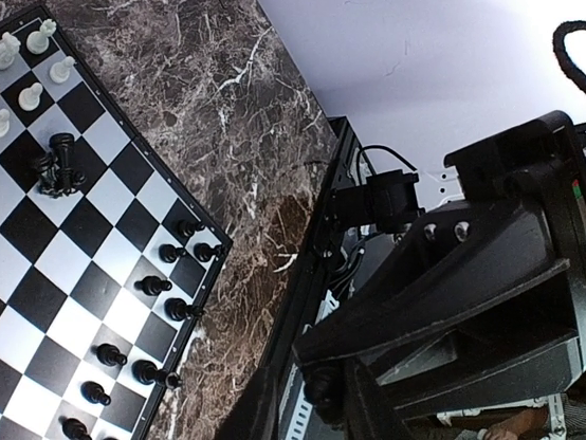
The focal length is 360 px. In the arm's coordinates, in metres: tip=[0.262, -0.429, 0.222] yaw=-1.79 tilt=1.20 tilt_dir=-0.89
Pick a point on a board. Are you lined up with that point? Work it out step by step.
Board: pixel (61, 262)
Spot straight below the gripper: (60, 335)
Gap right in the image: about -0.006 m
Gap up in the image: about 0.048 m
Image right, in the arm's axes = (cos(yaw), sin(yaw)) = (cos(-1.79), sin(-1.79)) = (-0.217, -0.976)
Image up, in the arm's axes = (-sin(yaw), cos(yaw)) = (0.976, -0.217)
Move = gap right * image right + gap up * image up = -0.006 * (-0.217, -0.976) + 0.048 * (0.976, -0.217) = (0.048, -0.005) m
New position = tip + move = (0.262, -0.429) + (0.048, -0.005) = (0.310, -0.434) m
Distance to move = sqrt(0.048^2 + (-0.005)^2) = 0.048 m
Lined up (within 0.02 m)? 0.048 >= 0.02, so no
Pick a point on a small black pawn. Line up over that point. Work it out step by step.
Small black pawn: pixel (169, 254)
Spot straight below the gripper: (60, 335)
Gap right in the image: about 0.082 m
Gap up in the image: about 0.073 m
Image right, in the arm's axes = (cos(yaw), sin(yaw)) = (cos(-1.79), sin(-1.79)) = (-0.217, -0.976)
Image up, in the arm's axes = (-sin(yaw), cos(yaw)) = (0.976, -0.217)
Move = gap right * image right + gap up * image up = 0.082 * (-0.217, -0.976) + 0.073 * (0.976, -0.217) = (0.053, -0.096) m
New position = tip + move = (0.262, -0.429) + (0.053, -0.096) = (0.315, -0.525) m
Distance to move = sqrt(0.053^2 + (-0.096)^2) = 0.110 m
Already lined up (within 0.02 m)? 0.110 >= 0.02, so no
